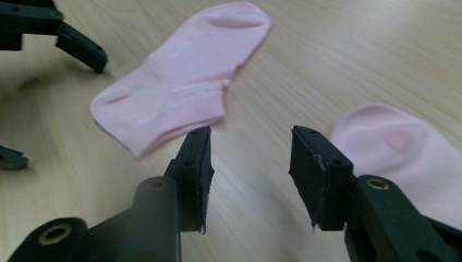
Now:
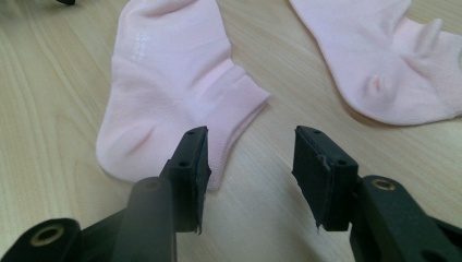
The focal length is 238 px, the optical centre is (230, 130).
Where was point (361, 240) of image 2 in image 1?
on the gripper
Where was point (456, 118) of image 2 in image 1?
out of view
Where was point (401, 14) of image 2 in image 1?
out of view
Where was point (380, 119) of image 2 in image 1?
out of view
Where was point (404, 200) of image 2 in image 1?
on the gripper
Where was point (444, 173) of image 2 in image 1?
out of view
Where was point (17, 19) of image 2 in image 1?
out of view
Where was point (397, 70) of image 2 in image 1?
out of view
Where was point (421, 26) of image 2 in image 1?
out of view
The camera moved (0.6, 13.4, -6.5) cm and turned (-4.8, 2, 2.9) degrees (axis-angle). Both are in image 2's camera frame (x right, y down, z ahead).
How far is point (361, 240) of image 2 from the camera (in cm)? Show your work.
In image 1: it moves with the camera, so can't triangulate
Depth by eye: about 6.6 cm
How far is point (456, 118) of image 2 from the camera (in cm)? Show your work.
In image 1: out of view, so can't triangulate
Depth by eye: about 13.2 cm
